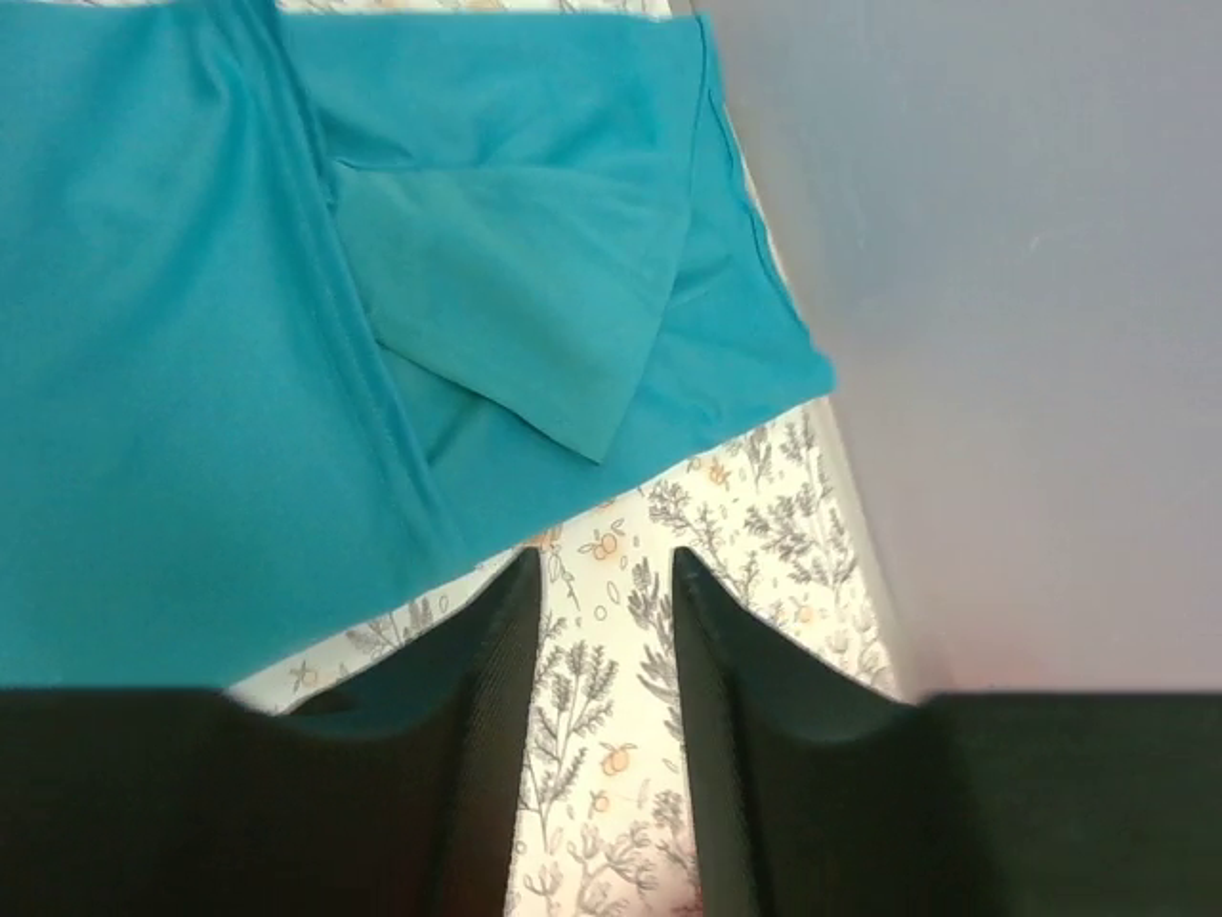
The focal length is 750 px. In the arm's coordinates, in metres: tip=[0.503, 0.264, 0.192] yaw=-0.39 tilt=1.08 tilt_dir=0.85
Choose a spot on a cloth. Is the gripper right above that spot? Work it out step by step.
Cloth: at (249, 447)
Spot straight below the gripper: (387, 557)
Error right in the picture: about -0.052 m
Error up in the picture: about 0.039 m
Picture right, in the arm's axes = (cos(yaw), sin(yaw)) = (cos(-0.39), sin(-0.39)) = (0.925, -0.380)
Picture up, in the arm's axes = (-sin(yaw), cos(yaw)) = (0.380, 0.925)
Move = error right * picture right + error up * picture up = -0.052 * (0.925, -0.380) + 0.039 * (0.380, 0.925) = (-0.033, 0.056) m
New position = tip + move = (0.503, 0.264) + (-0.033, 0.056) = (0.470, 0.320) m
Length of the move = sqrt((-0.033)^2 + 0.056^2) = 0.065 m
Lined up (within 0.02 m)? 0.065 >= 0.02, so no
